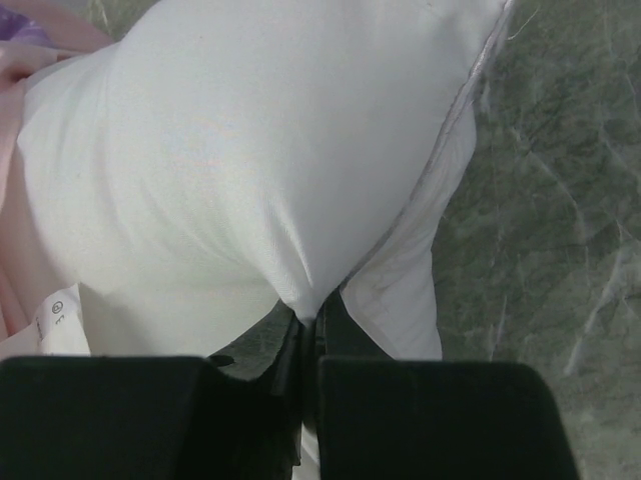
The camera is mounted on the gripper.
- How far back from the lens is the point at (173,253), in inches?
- about 5.7 inches
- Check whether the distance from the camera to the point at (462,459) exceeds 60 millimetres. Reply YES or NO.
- NO
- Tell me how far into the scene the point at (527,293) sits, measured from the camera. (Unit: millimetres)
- about 251 millimetres
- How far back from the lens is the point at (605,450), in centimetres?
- about 22.8 centimetres
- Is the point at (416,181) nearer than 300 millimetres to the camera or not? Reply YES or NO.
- YES
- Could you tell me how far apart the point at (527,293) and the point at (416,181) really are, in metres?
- about 0.165 metres
